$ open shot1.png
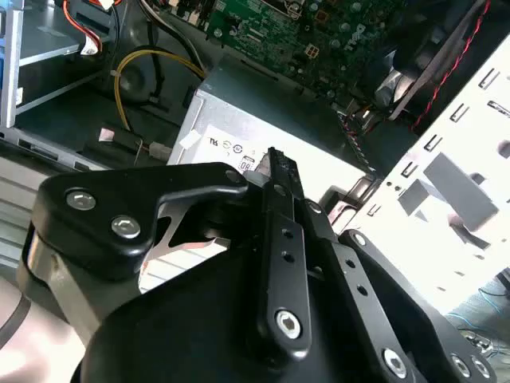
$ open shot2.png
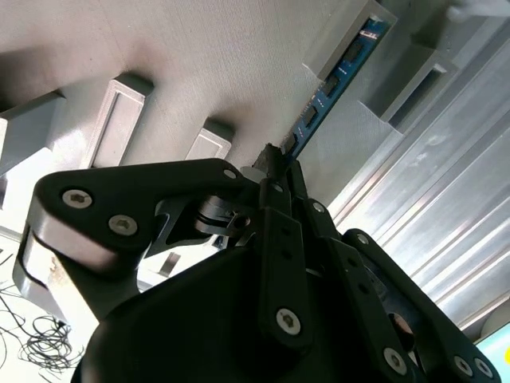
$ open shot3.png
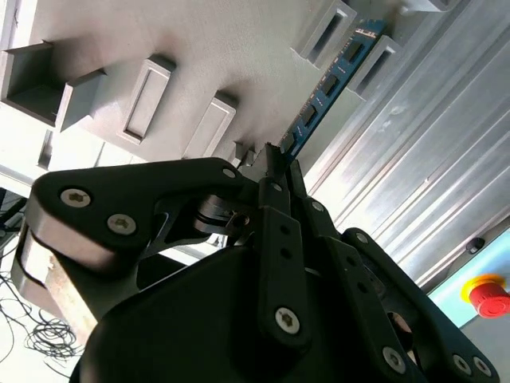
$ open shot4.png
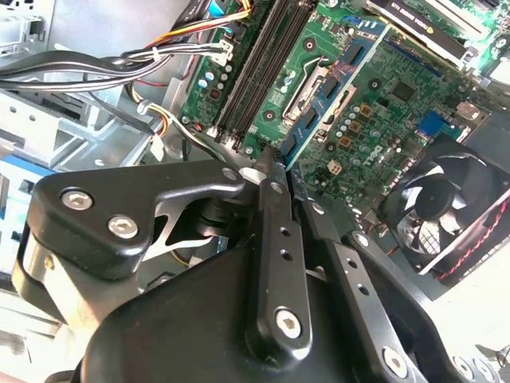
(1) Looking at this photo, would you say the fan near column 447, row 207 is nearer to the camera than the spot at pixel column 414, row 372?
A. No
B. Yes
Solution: A
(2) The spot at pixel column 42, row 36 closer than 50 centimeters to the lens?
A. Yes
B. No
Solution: A
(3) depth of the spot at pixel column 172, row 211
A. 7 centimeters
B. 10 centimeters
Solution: B
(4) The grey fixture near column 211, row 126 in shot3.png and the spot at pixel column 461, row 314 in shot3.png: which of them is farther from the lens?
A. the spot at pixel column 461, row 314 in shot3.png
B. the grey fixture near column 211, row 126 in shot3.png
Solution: A
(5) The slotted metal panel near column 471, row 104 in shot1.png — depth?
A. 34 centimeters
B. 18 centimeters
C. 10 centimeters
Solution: B
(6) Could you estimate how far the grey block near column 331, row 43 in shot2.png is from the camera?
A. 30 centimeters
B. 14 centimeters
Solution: B
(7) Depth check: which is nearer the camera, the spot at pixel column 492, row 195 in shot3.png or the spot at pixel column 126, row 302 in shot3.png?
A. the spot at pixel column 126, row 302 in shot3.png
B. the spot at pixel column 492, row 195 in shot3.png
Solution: A
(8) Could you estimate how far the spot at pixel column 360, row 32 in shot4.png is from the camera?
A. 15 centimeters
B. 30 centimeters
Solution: A
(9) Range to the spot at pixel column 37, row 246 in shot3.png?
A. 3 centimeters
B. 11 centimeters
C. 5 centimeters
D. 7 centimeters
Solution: D
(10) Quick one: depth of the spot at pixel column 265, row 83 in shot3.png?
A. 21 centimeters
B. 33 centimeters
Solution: A
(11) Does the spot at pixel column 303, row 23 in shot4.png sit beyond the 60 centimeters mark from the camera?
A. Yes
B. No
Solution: B
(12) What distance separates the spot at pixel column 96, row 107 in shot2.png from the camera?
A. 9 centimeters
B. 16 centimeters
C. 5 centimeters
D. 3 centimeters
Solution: B
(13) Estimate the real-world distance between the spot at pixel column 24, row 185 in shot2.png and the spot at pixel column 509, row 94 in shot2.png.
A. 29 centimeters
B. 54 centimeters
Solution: A
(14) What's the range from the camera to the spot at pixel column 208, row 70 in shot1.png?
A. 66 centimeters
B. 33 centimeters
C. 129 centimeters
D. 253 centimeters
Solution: B
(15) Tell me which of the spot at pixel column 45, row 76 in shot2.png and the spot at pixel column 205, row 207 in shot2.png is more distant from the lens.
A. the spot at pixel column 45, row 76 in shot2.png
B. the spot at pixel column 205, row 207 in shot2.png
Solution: A
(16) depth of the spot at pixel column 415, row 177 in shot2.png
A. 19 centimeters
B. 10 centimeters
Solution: A
